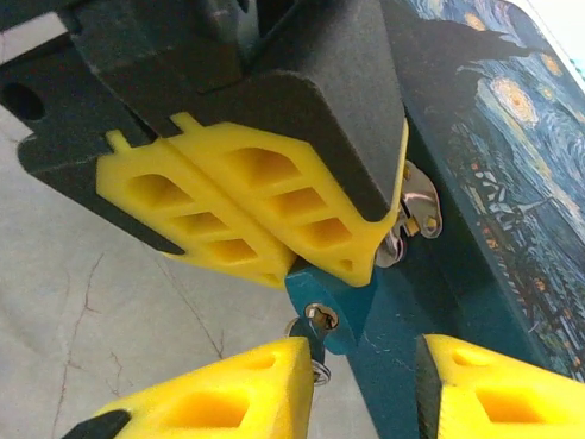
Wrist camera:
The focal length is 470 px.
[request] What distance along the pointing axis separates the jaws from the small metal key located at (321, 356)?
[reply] Around 0.9 centimeters to go.
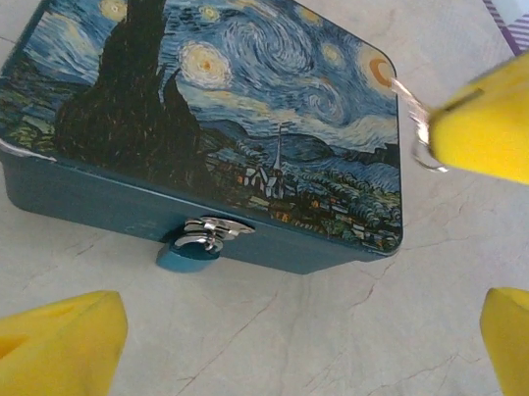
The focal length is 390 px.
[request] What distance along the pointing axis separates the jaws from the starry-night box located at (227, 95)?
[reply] Around 9.5 centimeters to go.
